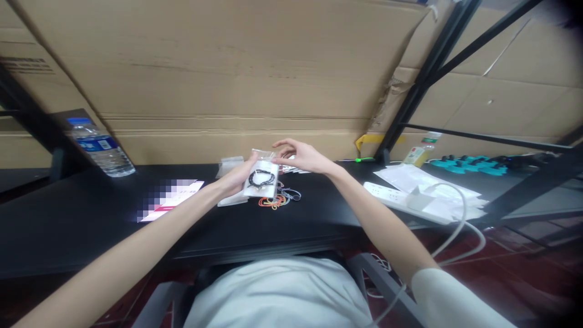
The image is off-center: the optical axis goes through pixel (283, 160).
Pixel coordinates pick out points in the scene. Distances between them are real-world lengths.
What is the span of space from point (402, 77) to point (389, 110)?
0.128 m

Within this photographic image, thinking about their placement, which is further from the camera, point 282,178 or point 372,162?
point 372,162

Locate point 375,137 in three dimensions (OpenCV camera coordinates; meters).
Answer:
(0.386, -0.129, 0.589)

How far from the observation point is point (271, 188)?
315 mm

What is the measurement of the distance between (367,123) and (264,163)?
512 mm

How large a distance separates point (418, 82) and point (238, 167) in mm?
660

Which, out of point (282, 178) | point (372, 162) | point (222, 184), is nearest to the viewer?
point (222, 184)

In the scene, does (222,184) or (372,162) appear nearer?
(222,184)

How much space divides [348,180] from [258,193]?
19.0 centimetres

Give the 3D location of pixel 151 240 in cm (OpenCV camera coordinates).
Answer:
(-19.7, 15.5, 20.7)

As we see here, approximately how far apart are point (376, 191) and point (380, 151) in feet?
1.112

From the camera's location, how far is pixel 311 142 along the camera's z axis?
0.571 meters

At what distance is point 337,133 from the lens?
578 mm

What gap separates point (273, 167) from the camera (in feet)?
1.067

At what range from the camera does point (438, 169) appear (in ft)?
2.108

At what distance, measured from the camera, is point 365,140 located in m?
0.592

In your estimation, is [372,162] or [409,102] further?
[372,162]

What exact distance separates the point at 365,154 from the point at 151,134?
0.855m

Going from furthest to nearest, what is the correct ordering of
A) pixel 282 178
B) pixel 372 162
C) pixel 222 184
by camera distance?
1. pixel 372 162
2. pixel 282 178
3. pixel 222 184

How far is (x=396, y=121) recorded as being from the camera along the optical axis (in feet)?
1.796

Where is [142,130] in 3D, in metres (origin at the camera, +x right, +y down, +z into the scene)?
(-0.496, -0.139, 0.489)

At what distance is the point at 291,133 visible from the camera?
54.0 cm

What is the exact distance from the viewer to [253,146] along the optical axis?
52.6cm
